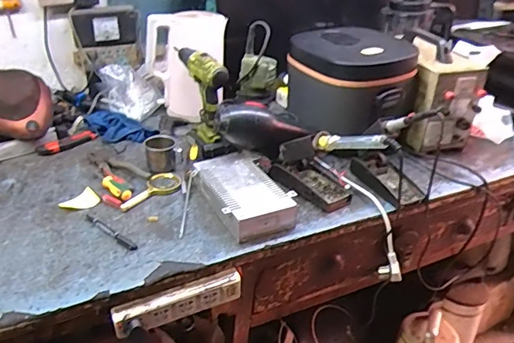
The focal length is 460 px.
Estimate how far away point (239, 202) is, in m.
0.866
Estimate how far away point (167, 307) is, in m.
0.730
